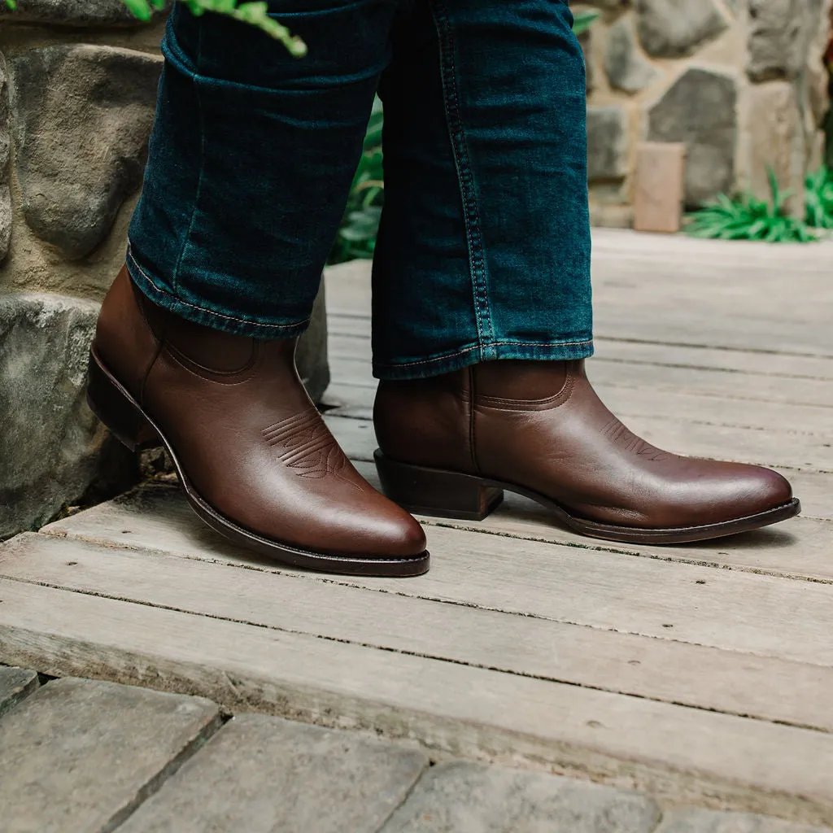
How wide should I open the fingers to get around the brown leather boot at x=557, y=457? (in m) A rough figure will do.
0.10 meters
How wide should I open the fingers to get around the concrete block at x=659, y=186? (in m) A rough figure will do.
0.09 meters
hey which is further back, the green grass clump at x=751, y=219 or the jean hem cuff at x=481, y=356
The green grass clump
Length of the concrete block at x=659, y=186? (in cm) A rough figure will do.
17 centimeters
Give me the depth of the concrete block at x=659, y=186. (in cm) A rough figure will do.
320 centimeters
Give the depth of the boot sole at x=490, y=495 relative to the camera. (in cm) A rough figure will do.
122 centimeters
